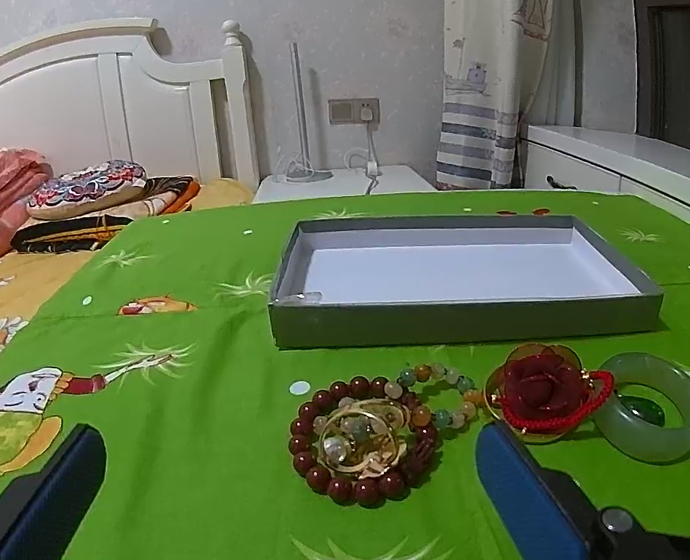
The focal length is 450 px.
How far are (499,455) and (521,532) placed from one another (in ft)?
0.073

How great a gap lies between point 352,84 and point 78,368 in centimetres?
137.7

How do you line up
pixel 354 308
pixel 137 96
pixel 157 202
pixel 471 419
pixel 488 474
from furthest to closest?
1. pixel 137 96
2. pixel 157 202
3. pixel 354 308
4. pixel 471 419
5. pixel 488 474

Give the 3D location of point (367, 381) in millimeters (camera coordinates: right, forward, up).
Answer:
(13, 247, -57)

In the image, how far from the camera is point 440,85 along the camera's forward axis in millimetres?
1439

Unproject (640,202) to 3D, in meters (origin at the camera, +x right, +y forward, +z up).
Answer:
(0.471, 0.590, 0.126)

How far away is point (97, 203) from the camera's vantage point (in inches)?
40.91

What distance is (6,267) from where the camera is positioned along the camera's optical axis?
3.132ft

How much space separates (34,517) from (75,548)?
130 millimetres

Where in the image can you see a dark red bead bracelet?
(359, 482)

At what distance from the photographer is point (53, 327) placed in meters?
0.329

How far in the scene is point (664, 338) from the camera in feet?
0.907

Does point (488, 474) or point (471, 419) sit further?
point (471, 419)

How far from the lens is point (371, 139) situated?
150.9 centimetres

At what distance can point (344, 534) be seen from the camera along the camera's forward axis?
0.168 meters

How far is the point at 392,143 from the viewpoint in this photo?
1520mm

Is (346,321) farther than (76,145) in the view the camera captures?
No

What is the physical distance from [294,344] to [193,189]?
1.172 meters
